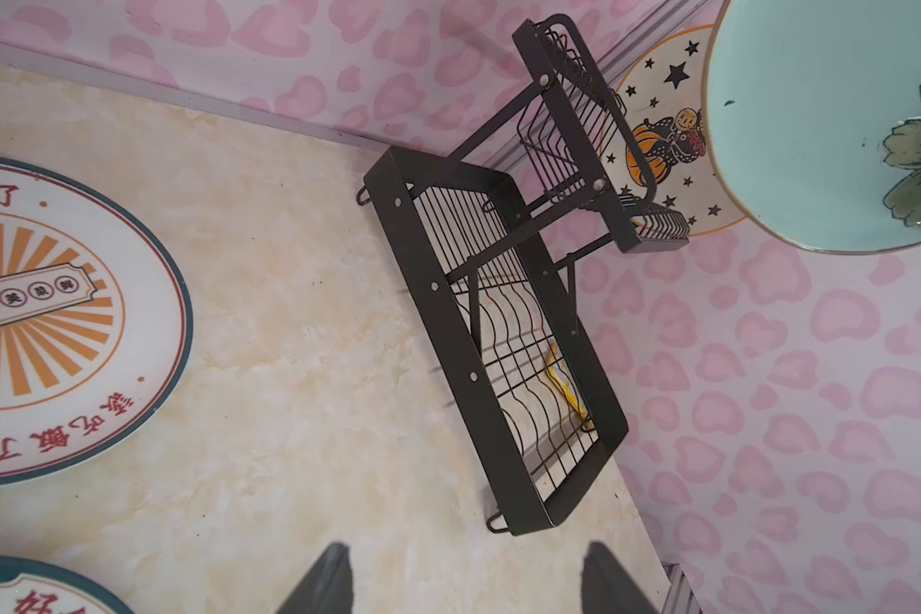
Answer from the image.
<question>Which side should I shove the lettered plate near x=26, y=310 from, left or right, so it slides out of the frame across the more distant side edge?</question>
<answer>Left.</answer>
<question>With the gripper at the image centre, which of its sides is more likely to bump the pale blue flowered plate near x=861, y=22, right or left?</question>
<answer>Right.</answer>
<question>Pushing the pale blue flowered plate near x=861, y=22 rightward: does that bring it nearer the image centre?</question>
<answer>No.</answer>
